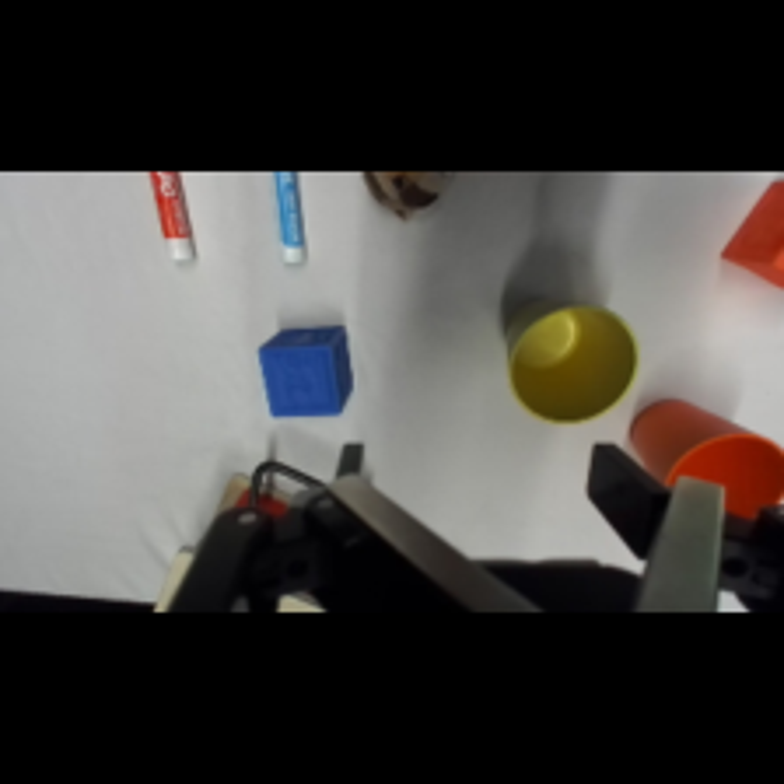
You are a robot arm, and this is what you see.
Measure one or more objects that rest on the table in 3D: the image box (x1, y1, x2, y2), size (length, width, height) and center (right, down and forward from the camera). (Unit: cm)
- blue cube: [259, 326, 354, 416], [5.9, 5.7, 5.3], [-6.2, -1.9, 33.5] cm
- yellow cup: [508, 301, 637, 424], [7.9, 7.8, 7.3], [12.2, -3.0, 30.5] cm

